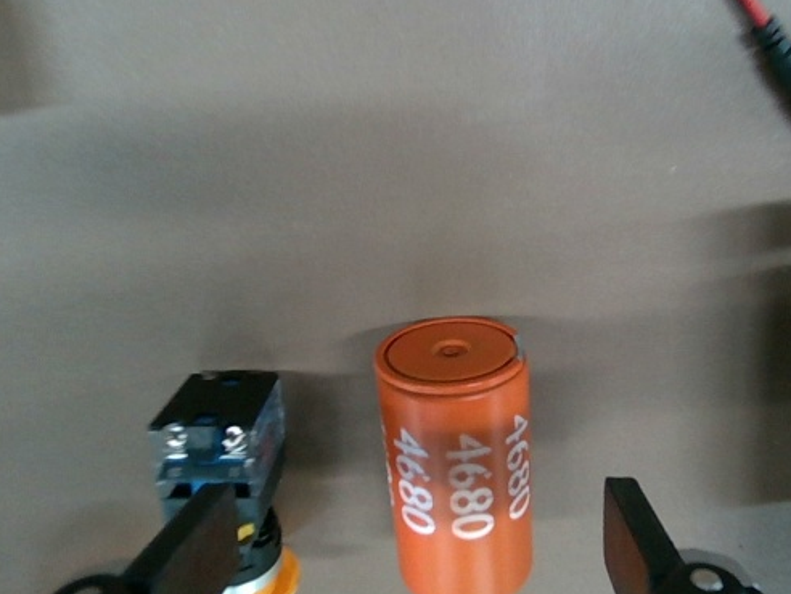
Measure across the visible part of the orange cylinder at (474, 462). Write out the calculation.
Real size ≈ 4.2 cm
Endpoints: (388, 472), (529, 456)
Apparent size = sqrt((529 - 388)^2 + (472 - 456)^2) = 142 px
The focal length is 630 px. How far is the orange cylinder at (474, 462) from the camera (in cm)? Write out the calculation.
Distance from the camera = focal length * real size / apparent size = 630 * 4.2 / 142 = 18.6 cm
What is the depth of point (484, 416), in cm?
17.1
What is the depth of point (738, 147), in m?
0.189
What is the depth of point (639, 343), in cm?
21.0
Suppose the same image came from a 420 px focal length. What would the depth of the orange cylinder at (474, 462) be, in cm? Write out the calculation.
Distance from the camera = focal length * real size / apparent size = 420 * 4.2 / 142 = 12.4 cm
